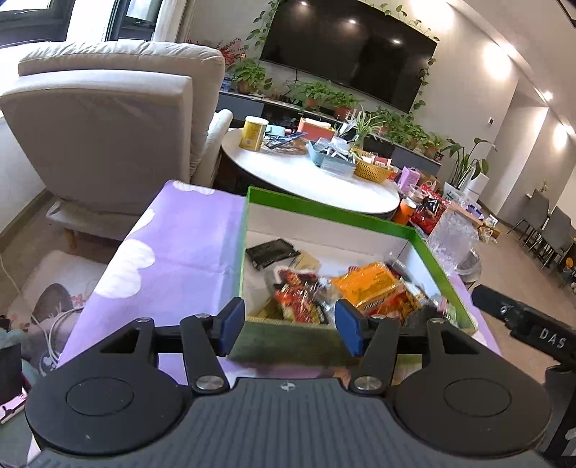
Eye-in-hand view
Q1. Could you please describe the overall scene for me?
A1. This is an indoor, living-space-like room with seating, tables and many green potted plants along the back. In the foreground, an open container holds several packaged items, and dark gripper parts are visible along the bottom of the view.

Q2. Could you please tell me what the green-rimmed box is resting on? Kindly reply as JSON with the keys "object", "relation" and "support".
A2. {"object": "green-rimmed box", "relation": "on", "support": "table with a purple patterned cloth"}

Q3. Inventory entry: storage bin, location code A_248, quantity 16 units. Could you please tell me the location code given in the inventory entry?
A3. The location code given in the entry is A_248.

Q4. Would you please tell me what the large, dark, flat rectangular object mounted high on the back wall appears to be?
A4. It appears to be a wall-mounted television screen.

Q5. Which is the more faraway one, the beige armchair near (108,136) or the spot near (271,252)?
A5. The beige armchair

